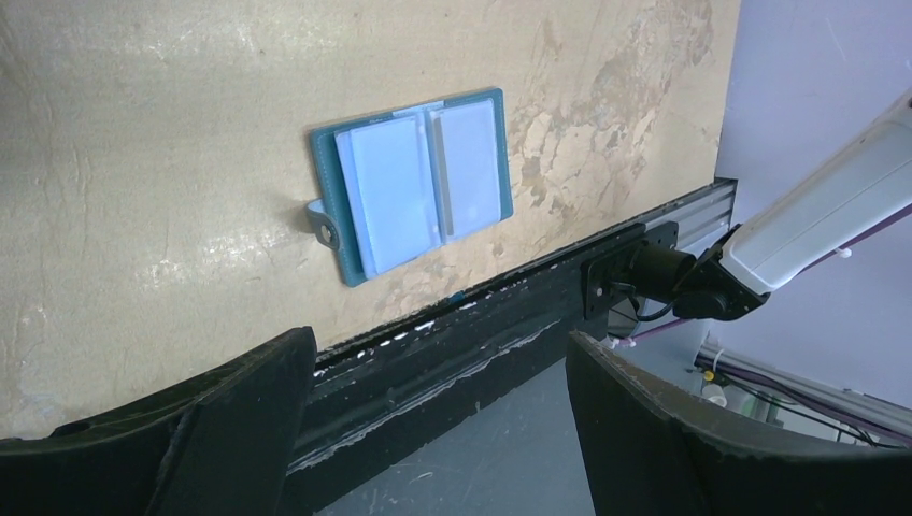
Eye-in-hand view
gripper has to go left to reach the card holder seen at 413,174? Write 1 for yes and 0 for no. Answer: 1
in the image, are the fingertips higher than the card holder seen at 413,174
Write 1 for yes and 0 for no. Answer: 0
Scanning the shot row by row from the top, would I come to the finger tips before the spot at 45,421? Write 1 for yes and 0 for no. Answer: 1
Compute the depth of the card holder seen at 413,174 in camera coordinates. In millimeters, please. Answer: 311 millimetres
